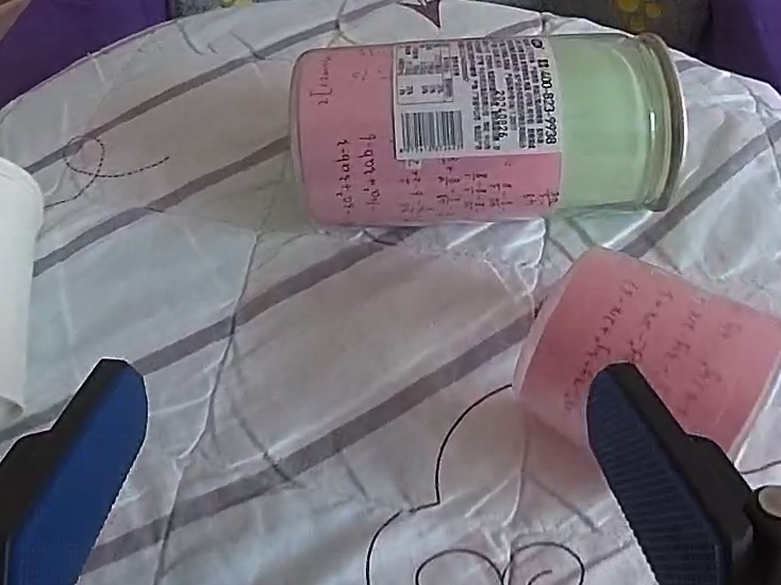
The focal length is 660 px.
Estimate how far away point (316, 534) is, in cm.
18.8
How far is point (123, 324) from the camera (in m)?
0.241
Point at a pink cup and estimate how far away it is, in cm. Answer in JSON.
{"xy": [709, 355], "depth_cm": 15.2}
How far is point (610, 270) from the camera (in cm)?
17.8
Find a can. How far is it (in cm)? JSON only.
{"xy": [461, 130], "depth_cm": 20.9}
